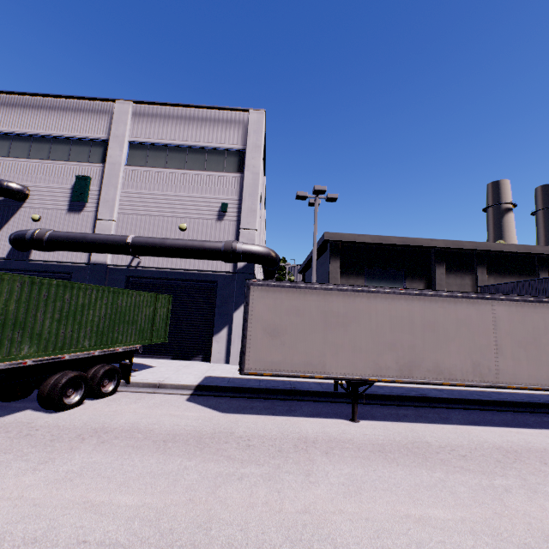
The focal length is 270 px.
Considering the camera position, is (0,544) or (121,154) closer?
(0,544)

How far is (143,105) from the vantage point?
16.7 metres

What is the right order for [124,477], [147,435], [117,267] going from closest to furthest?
[124,477] < [147,435] < [117,267]

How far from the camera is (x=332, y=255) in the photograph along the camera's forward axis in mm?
25781

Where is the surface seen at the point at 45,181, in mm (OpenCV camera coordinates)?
(-13225, -5364, 15820)

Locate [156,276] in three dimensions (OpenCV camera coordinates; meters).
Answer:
(-6.54, 0.12, 15.22)

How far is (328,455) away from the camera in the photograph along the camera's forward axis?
6.09 meters

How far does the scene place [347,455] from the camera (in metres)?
6.14

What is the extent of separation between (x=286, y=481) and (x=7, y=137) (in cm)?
2293

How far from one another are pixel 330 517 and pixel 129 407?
6.66 m

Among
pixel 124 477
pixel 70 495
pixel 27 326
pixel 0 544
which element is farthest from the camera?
pixel 27 326

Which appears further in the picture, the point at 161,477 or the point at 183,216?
the point at 183,216

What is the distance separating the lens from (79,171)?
16.0 m

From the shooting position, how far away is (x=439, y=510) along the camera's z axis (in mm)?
4480

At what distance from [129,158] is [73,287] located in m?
11.1

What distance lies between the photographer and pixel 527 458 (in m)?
6.48

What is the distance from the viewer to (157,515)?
4.04 meters

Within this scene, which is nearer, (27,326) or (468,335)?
(27,326)

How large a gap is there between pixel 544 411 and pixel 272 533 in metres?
11.8

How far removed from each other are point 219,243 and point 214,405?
26.0 feet

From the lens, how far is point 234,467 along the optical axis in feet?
17.6

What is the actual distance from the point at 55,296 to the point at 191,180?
1043 cm

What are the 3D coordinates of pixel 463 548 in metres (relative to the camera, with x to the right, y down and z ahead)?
(2.59, 3.75, 3.75)
